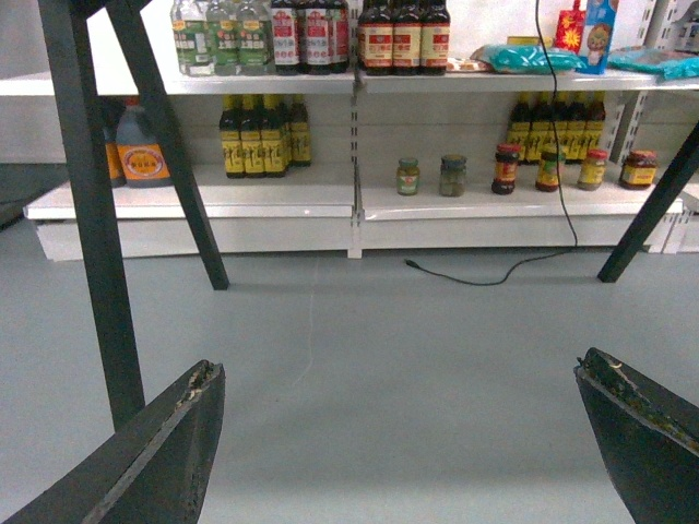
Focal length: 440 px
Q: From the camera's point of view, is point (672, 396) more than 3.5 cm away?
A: yes
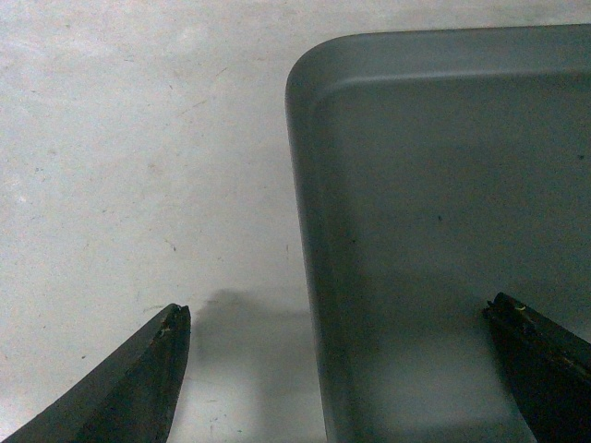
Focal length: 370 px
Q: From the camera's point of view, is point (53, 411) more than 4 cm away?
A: yes
